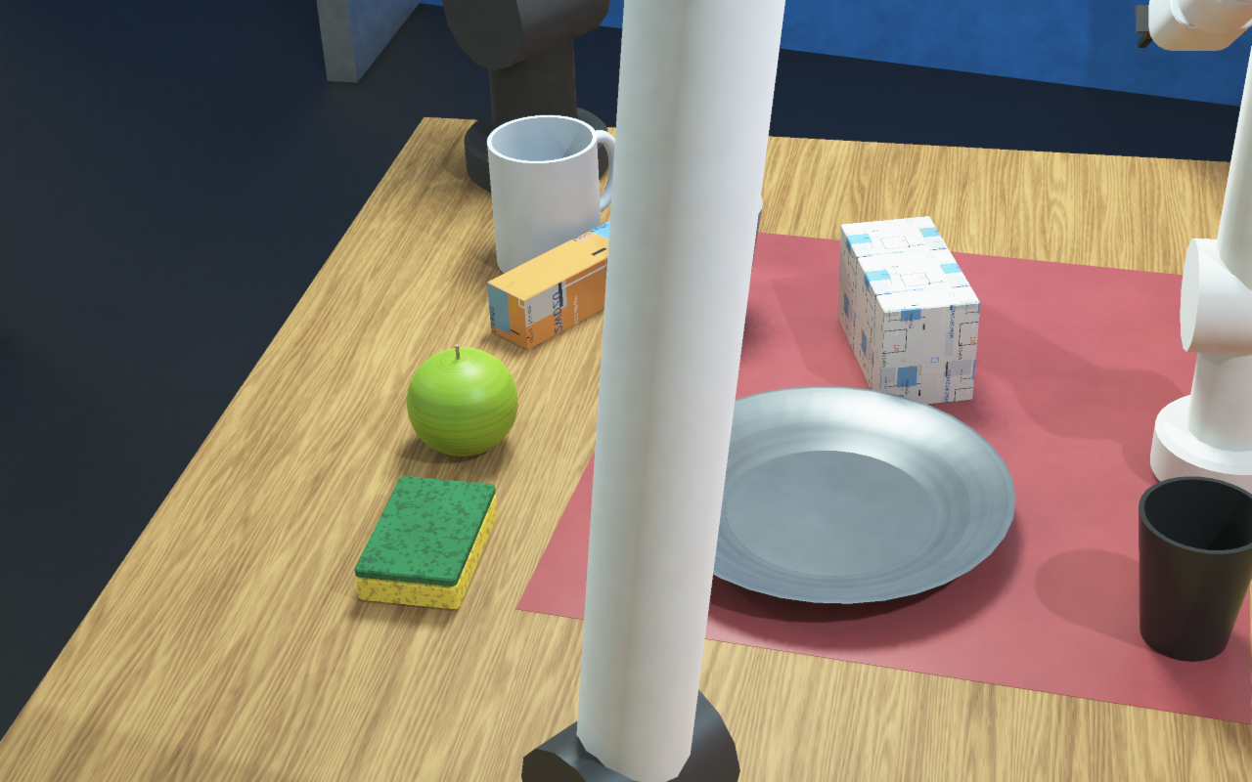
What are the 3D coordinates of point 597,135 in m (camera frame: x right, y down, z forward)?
(-0.022, -0.198, 1.419)

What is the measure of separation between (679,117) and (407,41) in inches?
133.30

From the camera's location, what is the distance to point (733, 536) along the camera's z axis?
1.130 m

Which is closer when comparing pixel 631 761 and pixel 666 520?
pixel 666 520

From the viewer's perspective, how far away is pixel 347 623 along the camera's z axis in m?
1.081

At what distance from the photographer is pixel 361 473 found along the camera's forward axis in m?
1.207

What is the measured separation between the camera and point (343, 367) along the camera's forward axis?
1.317 m

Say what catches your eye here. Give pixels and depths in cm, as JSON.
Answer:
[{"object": "cup", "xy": [1187, 578], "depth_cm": 98.9}, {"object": "box", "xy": [908, 310], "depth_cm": 120.6}]

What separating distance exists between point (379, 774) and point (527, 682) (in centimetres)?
10.3

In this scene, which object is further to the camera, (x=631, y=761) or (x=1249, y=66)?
(x=1249, y=66)

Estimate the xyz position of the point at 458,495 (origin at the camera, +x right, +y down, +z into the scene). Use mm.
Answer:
(-105, 65, 1142)

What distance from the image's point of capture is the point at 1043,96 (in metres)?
3.538

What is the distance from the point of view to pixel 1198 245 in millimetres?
1090

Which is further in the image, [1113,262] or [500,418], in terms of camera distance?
[1113,262]

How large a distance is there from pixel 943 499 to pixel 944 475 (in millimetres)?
22

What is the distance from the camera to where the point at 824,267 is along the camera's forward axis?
55.63 inches

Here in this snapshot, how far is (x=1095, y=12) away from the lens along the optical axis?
348.2 cm

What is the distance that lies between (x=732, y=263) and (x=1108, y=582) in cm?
54.7
